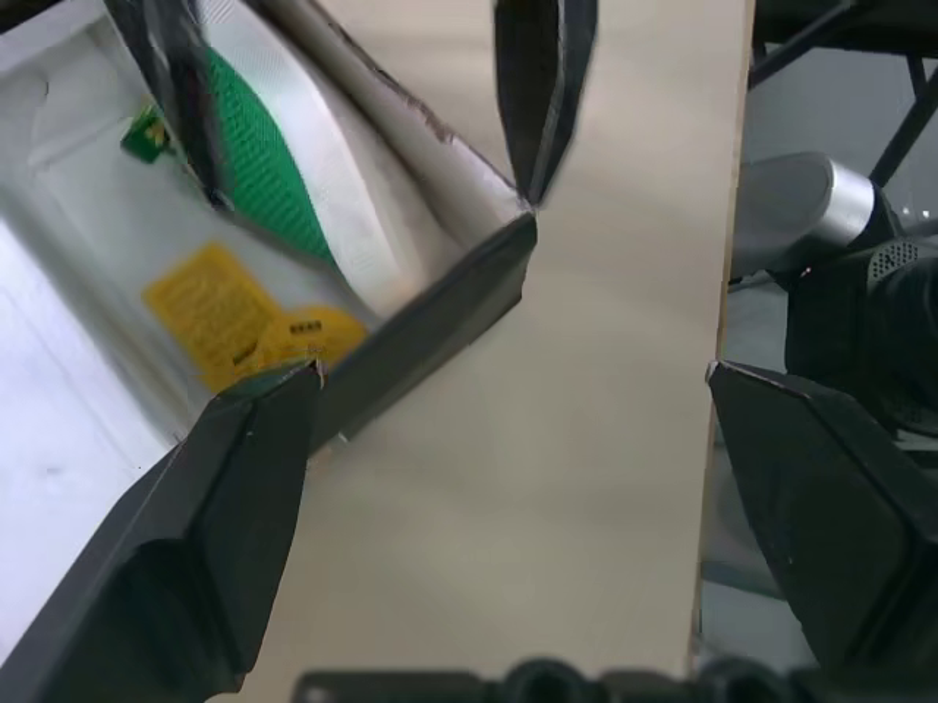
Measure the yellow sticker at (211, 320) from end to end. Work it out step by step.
Real span: about 3.3 cm
Endpoints: (180, 344), (259, 285)
Span in the image = sqrt((259 - 180)^2 + (344 - 285)^2) = 99 px
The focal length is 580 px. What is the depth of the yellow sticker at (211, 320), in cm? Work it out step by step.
Distance from the camera = focal length * real span / span in the image = 580 * 3.3 / 99 = 19.3 cm
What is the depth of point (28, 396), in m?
0.187
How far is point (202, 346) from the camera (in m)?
0.196
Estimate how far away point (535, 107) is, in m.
0.114
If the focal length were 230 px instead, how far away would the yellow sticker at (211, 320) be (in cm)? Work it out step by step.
Distance from the camera = focal length * real span / span in the image = 230 * 3.3 / 99 = 7.7 cm
